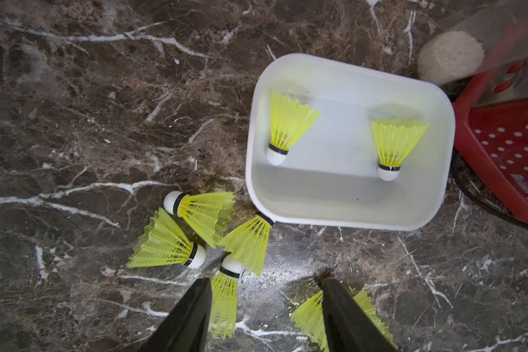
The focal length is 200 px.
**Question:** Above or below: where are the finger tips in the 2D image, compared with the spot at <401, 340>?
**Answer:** above

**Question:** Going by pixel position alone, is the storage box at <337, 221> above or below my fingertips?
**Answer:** above

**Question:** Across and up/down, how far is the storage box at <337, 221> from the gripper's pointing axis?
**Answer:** 8.0 centimetres to the right, 5.3 centimetres down

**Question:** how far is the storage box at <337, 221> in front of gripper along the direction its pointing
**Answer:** 11.2 centimetres

